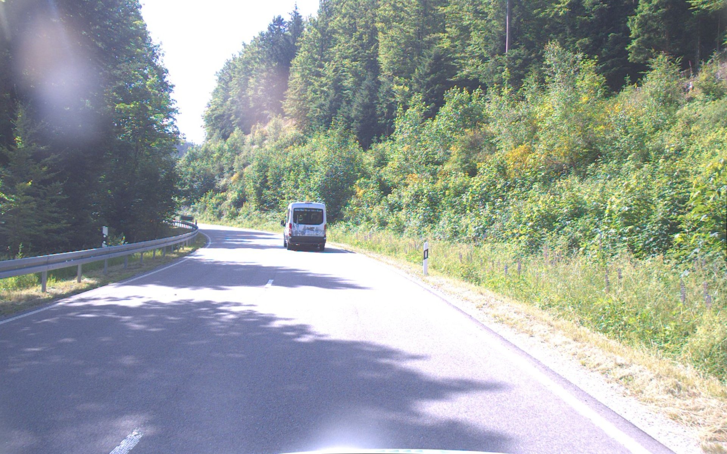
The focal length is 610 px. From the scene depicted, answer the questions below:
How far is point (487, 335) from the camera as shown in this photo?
8.71m

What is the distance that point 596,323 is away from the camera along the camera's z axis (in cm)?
1020

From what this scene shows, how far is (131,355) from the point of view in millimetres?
7255

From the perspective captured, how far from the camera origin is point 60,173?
2289cm

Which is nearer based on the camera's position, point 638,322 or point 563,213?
point 638,322

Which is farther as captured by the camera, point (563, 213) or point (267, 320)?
point (563, 213)

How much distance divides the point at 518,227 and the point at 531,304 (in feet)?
33.9

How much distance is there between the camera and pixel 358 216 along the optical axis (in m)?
54.7

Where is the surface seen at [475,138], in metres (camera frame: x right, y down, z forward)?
(6.50, -4.98, 37.46)

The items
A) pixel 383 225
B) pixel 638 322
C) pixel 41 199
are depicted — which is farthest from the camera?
pixel 383 225

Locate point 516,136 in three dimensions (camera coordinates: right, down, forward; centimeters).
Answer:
(800, -450, 3322)

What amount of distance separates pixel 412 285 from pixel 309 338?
7.56 metres

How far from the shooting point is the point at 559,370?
21.8 ft

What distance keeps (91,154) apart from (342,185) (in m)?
38.0

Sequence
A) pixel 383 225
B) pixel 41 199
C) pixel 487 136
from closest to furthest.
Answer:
pixel 41 199 < pixel 487 136 < pixel 383 225

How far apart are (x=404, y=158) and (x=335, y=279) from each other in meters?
31.3

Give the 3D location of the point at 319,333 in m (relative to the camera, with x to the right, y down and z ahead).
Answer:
(-0.71, 1.50, 8.75)

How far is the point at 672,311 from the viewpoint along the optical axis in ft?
28.0

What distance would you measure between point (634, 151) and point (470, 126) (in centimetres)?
1826

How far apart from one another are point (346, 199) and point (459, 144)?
908 inches

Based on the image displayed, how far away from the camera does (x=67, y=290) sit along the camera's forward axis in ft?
44.9

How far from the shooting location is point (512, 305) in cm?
1159

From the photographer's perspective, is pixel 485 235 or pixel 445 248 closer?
pixel 485 235
